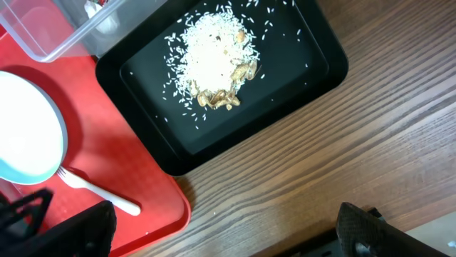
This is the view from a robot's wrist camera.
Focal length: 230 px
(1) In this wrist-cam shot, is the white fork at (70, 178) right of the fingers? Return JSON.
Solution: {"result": false}
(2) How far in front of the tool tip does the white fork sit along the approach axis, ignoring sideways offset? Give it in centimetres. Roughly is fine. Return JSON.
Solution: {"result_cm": 24}
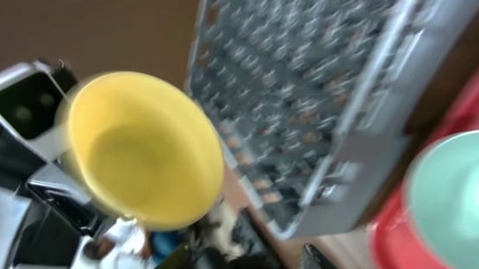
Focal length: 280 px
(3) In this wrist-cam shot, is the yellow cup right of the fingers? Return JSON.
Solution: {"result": false}
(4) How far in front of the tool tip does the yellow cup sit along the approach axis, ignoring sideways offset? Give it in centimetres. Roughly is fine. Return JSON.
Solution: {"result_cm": 8}
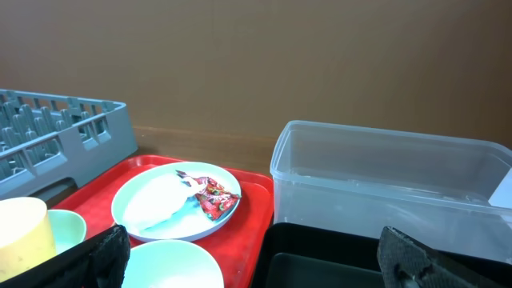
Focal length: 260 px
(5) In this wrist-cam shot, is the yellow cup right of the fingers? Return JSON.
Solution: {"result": false}
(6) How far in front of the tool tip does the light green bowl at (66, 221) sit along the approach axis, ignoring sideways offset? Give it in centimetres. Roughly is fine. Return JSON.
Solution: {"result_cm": 17}
